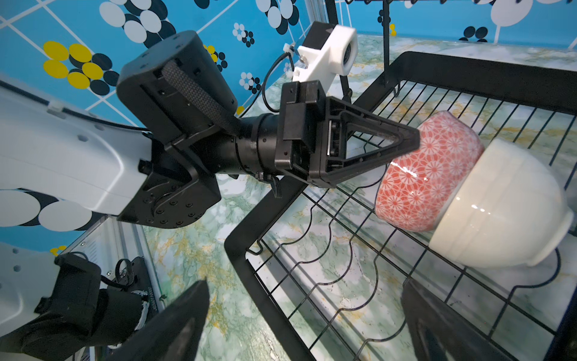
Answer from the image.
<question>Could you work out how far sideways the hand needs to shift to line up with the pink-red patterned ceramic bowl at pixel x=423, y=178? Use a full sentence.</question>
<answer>With respect to the gripper tips, the lateral displacement of the pink-red patterned ceramic bowl at pixel x=423, y=178 is 4.1in to the right.</answer>
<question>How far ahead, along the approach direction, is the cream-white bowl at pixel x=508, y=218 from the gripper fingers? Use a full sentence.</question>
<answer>The axial distance from the jaws to the cream-white bowl at pixel x=508, y=218 is 2.3in.</answer>
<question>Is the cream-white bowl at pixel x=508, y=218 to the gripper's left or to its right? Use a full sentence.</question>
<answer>To bring the tool in line with the cream-white bowl at pixel x=508, y=218, nudge it right.</answer>
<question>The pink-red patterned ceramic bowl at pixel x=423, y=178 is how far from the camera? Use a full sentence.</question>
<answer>The range from the camera to the pink-red patterned ceramic bowl at pixel x=423, y=178 is 6.8in.</answer>
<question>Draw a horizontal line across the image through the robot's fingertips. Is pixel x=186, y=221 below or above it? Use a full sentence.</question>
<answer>In the image, pixel x=186, y=221 is above the robot's fingertips.</answer>
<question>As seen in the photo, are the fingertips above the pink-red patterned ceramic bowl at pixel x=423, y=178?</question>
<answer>No.</answer>
